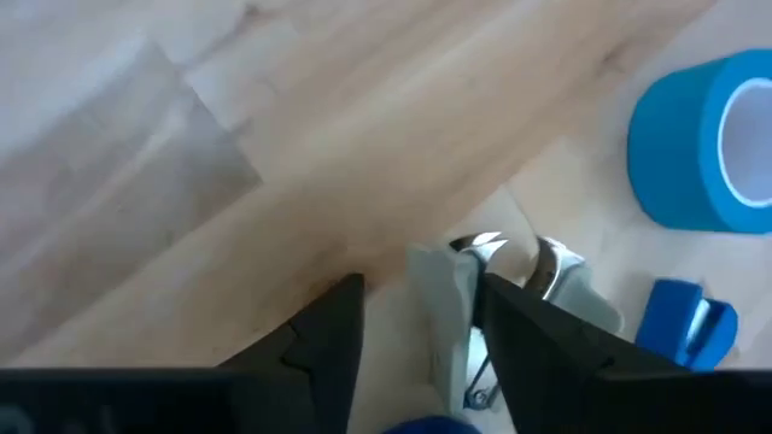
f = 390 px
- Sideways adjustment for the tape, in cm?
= 8.8 right
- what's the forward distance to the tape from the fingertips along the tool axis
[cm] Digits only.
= 2.8
